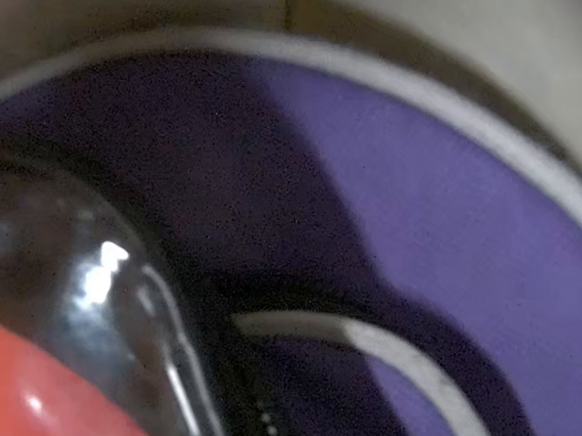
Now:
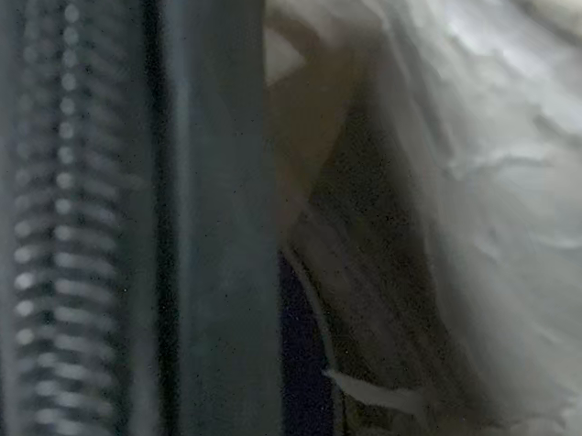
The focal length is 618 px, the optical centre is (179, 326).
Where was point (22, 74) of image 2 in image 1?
moved
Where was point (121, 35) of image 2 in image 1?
moved
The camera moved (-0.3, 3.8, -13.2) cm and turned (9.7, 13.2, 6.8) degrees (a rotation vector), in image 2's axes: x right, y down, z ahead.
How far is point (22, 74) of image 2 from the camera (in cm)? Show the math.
Same point in image 1: it moved, so can't triangulate
Depth: about 5.7 cm
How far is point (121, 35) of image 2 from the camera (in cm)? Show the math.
Same point in image 1: it moved, so can't triangulate
Depth: about 5.9 cm
